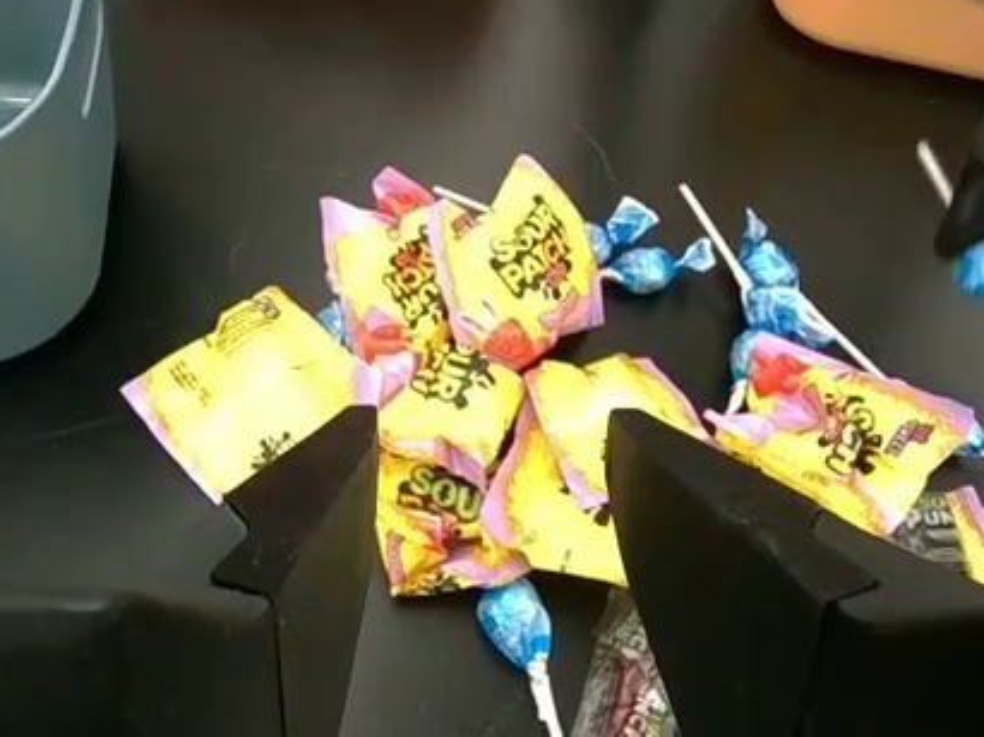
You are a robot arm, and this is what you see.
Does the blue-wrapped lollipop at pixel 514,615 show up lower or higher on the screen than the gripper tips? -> lower
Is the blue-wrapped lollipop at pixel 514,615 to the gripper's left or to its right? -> right
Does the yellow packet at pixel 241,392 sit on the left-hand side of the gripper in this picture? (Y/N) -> Y
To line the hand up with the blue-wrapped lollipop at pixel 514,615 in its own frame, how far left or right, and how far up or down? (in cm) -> 1.8 centimetres right, then 11.6 centimetres down
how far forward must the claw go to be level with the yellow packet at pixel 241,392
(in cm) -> approximately 15.7 centimetres
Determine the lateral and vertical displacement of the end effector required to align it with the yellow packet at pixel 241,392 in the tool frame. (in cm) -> 7.6 centimetres left, then 6.7 centimetres down
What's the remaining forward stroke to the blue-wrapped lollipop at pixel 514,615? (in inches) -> approximately 3.9 inches
